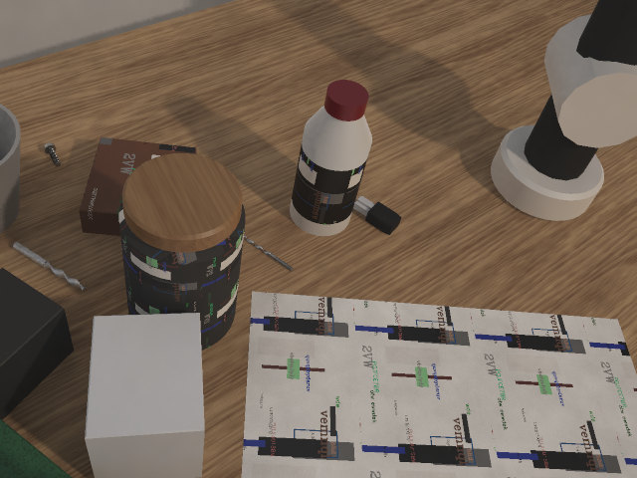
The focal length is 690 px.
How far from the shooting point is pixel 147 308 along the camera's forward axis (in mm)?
439

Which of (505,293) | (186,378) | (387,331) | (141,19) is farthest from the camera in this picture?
(141,19)

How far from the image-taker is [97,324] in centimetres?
40.6

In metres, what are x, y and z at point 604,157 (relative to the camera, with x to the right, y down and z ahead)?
(0.287, -0.081, 0.691)

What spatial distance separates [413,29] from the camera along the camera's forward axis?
0.785 m

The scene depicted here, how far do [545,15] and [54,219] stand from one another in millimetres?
634

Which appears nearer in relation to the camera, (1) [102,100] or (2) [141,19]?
(1) [102,100]

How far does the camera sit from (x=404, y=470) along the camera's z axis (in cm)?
45.2

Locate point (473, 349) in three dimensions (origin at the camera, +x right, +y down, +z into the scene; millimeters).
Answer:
(117, 83, 521)

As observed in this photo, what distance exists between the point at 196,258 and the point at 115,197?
159 mm

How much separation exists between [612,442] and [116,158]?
428 millimetres

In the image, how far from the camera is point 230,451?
0.442 meters

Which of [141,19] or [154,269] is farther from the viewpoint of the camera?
[141,19]

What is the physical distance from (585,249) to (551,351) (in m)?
0.121

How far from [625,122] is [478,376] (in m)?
0.230

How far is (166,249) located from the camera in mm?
391

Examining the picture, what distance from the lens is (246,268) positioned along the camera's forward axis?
0.536 metres

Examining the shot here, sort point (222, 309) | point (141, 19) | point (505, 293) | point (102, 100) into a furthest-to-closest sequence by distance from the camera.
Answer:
point (141, 19), point (102, 100), point (505, 293), point (222, 309)

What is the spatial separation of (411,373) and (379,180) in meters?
0.194

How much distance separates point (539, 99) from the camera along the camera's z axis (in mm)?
738

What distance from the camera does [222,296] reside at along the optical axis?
0.443 meters

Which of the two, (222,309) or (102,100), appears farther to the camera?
(102,100)

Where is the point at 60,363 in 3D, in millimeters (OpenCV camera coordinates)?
(-173, 84, 462)
